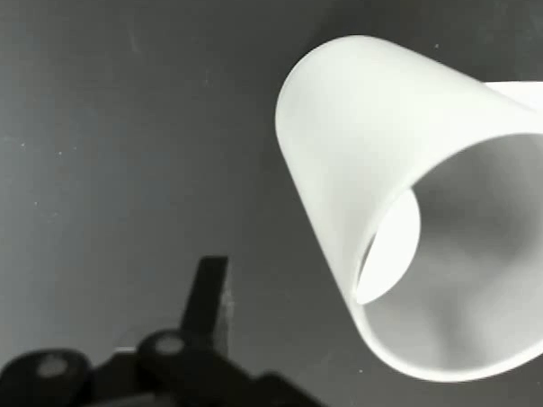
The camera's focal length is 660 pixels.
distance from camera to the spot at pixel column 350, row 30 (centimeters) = 27.9
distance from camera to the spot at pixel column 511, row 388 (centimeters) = 40.7
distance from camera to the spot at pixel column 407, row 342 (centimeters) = 20.2
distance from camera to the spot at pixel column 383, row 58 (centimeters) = 24.1
